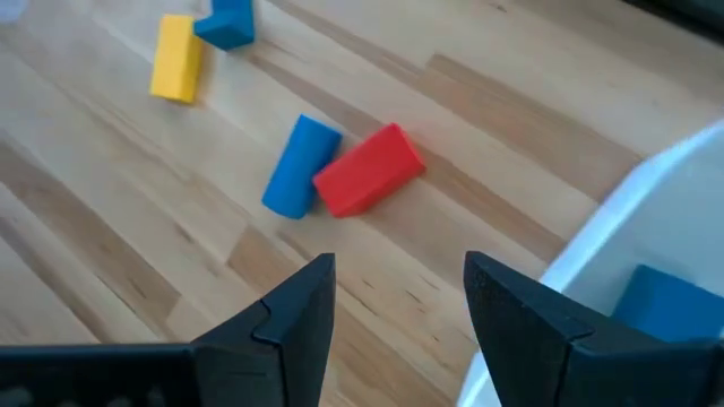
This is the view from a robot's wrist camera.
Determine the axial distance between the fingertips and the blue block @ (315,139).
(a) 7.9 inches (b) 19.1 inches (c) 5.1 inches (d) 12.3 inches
(c)
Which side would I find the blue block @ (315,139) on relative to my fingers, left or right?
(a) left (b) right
(a)
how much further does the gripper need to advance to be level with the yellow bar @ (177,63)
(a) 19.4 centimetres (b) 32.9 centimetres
(a)
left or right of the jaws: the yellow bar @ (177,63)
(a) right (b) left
(b)
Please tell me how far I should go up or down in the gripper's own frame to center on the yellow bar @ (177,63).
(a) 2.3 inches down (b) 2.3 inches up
(b)
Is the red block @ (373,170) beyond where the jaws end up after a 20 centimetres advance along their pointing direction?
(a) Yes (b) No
(b)
